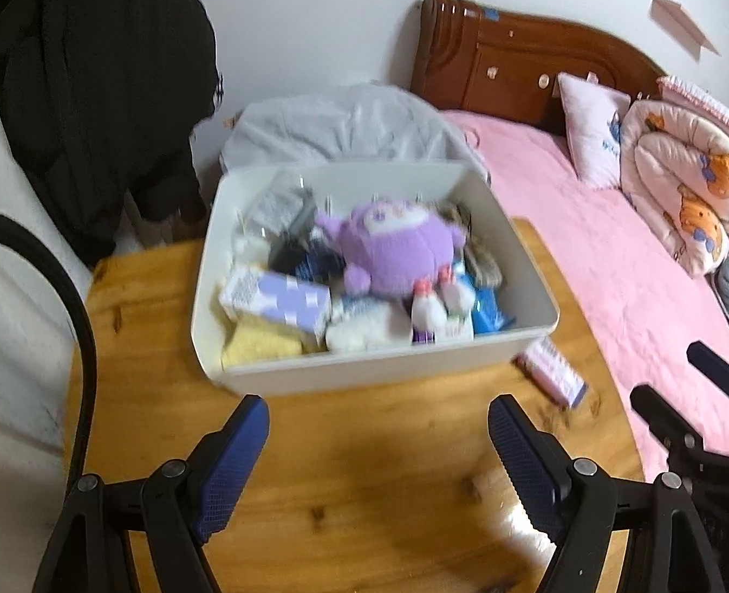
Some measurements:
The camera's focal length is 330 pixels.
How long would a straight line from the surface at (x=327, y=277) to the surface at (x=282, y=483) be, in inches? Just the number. 7.1
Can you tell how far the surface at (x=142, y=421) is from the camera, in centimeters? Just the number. 25.3
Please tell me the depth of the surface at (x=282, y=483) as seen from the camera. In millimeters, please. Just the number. 242
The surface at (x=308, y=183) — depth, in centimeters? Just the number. 35.3
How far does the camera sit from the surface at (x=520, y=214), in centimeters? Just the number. 58.8
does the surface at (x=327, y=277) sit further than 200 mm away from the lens Yes
